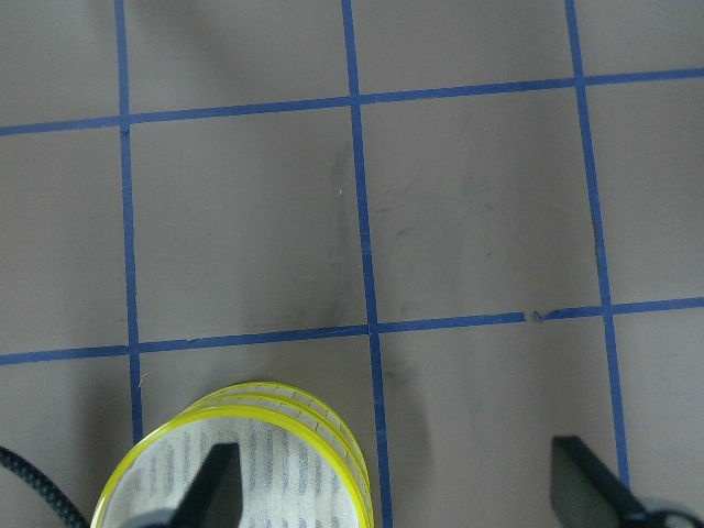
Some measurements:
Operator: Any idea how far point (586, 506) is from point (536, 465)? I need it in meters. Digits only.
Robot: 0.43
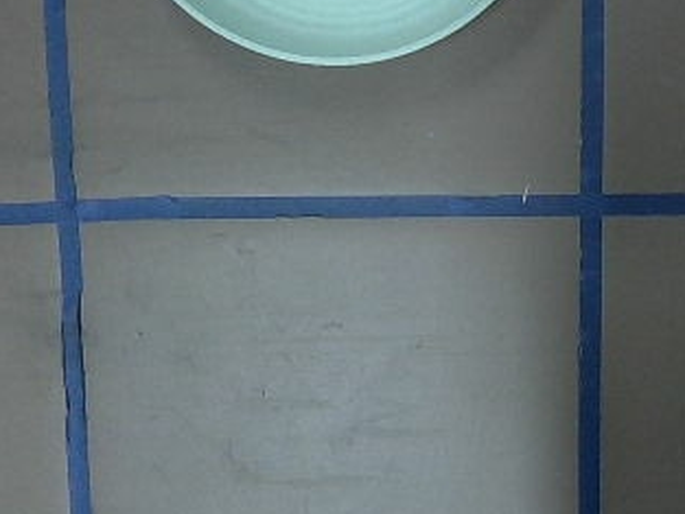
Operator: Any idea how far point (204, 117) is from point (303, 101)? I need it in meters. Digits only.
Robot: 0.05
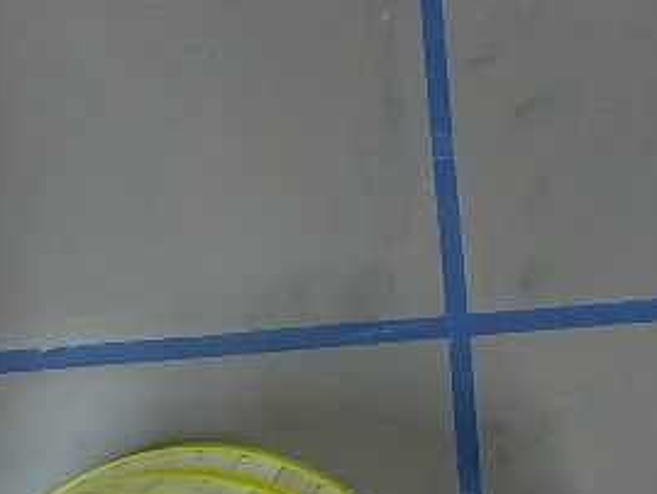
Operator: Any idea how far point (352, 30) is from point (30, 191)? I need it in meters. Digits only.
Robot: 0.17
